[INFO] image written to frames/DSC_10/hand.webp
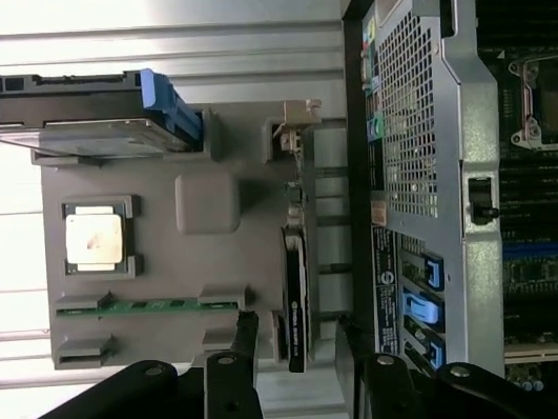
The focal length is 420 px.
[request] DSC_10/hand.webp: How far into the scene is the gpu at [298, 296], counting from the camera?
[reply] About 262 millimetres
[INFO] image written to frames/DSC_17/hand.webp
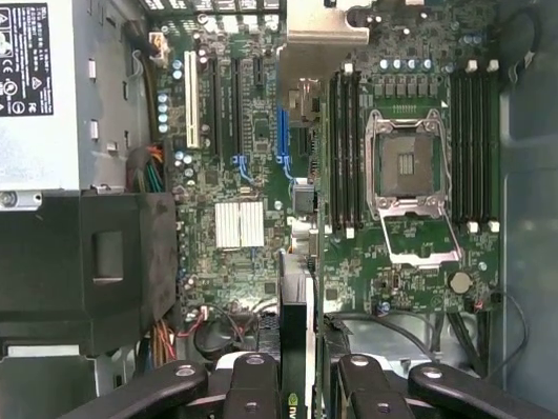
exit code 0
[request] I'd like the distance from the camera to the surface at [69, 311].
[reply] About 245 millimetres
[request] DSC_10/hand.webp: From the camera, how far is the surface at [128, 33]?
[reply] About 330 millimetres
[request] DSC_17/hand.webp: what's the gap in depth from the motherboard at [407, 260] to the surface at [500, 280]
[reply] About 52 millimetres
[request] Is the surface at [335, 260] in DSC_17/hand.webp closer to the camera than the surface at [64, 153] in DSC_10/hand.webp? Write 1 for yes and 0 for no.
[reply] 0
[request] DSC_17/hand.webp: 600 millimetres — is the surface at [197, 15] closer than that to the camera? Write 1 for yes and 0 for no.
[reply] 1
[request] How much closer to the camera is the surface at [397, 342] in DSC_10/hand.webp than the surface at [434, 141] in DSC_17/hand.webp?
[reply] 58 millimetres
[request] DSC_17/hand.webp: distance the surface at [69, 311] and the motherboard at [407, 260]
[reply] About 252 millimetres
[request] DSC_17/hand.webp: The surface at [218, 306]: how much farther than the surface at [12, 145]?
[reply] About 155 millimetres
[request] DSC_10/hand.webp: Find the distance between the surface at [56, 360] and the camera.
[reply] About 308 millimetres
